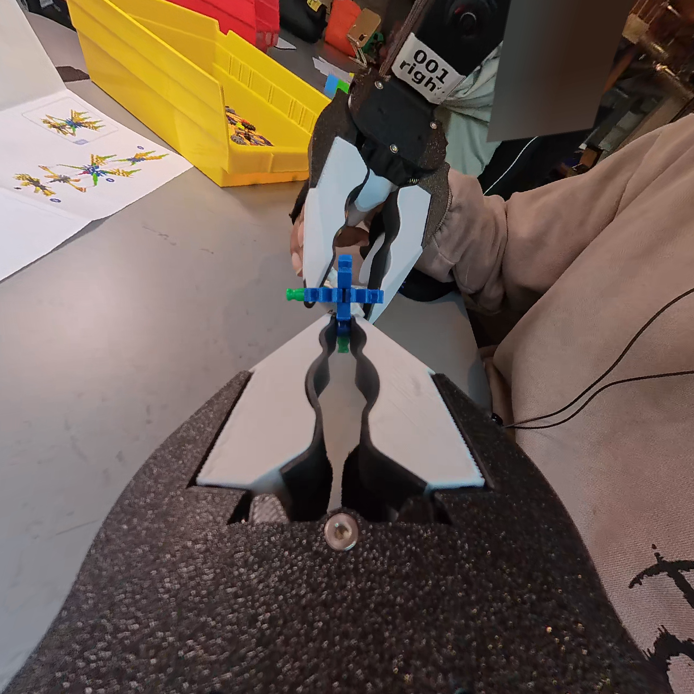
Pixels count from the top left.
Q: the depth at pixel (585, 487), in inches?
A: 7.6 inches
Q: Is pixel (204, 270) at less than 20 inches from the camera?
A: Yep
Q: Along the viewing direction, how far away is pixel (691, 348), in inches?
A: 7.0 inches
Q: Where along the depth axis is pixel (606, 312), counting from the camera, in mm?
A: 229 millimeters
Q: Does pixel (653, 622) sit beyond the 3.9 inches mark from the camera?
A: Yep
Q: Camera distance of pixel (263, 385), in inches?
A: 3.6 inches
